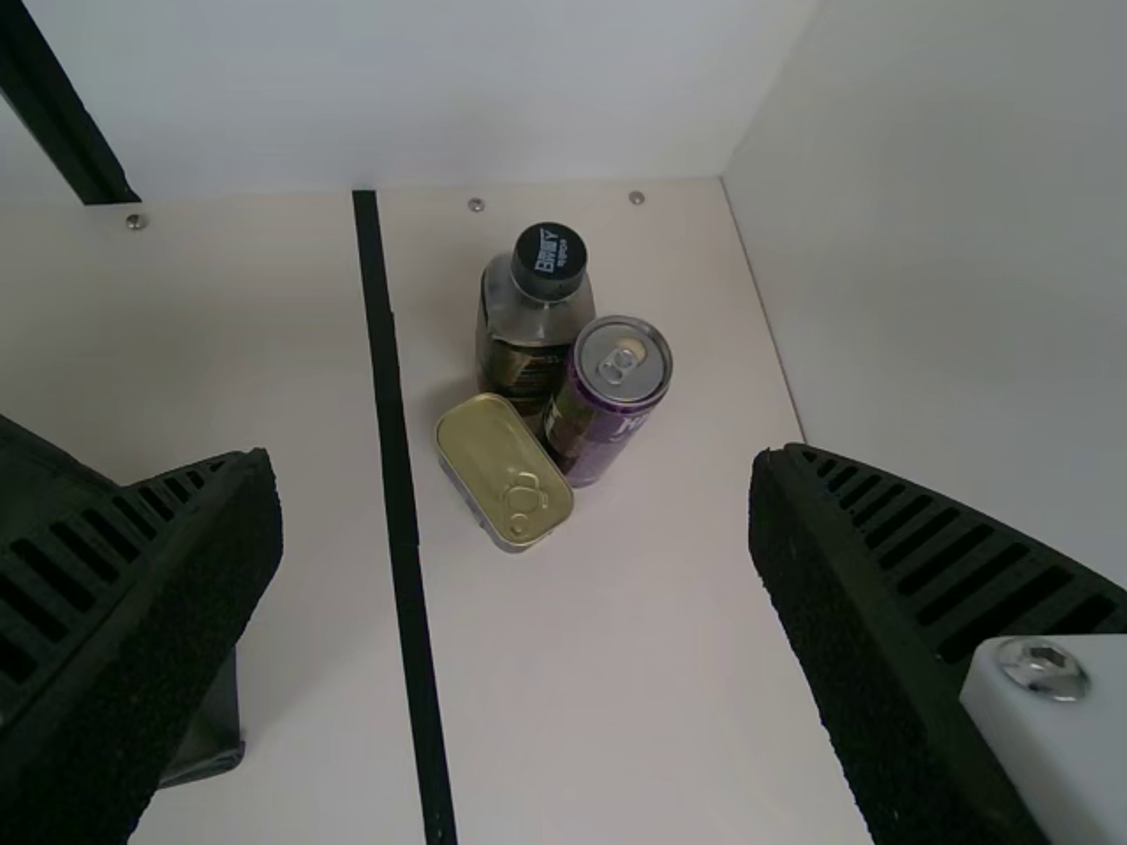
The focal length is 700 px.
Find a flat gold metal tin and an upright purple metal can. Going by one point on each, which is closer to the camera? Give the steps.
Flat gold metal tin: at (502, 465), depth ≈ 44.3 cm
Upright purple metal can: at (608, 414), depth ≈ 36.9 cm
Compare the depths: 36.9 < 44.3
Closer to the camera: upright purple metal can
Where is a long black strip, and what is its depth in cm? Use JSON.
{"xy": [397, 495], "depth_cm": 47.2}
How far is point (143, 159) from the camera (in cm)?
48.5
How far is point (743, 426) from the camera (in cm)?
53.9
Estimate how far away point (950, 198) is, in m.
0.387
